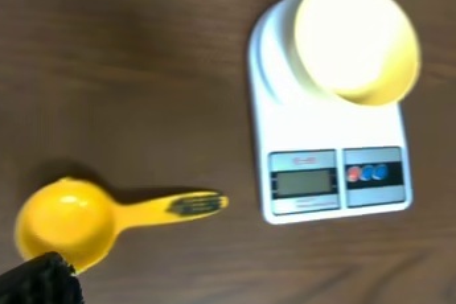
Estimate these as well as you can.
Give me the range from the camera to the yellow scoop seen at (68, 218).
[A] 155.7 cm
[B] 53.5 cm
[C] 91.2 cm
[D] 31.3 cm
Answer: [D]
The yellow scoop seen at (68, 218) sideways from the fingers: how far?
[A] right 15.6 cm
[B] left 15.6 cm
Answer: [B]
